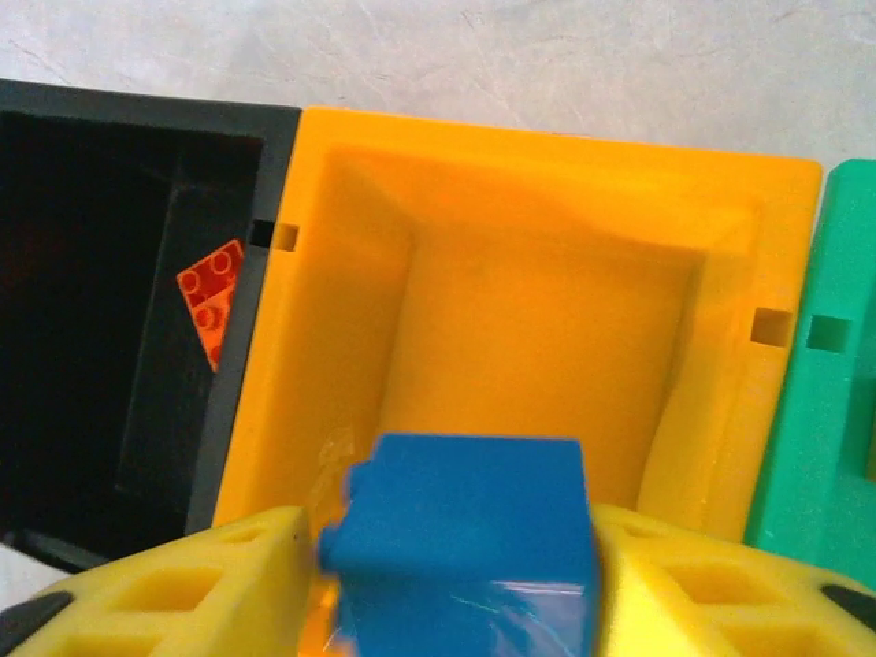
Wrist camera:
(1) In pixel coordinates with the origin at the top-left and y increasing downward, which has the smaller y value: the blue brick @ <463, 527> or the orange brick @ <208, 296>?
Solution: the orange brick
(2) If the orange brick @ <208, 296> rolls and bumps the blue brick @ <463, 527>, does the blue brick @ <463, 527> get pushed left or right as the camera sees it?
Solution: right
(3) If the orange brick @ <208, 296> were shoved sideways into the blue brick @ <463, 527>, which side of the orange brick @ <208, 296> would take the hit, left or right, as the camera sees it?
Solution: right
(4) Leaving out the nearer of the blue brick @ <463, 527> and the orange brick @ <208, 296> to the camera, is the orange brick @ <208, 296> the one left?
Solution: yes
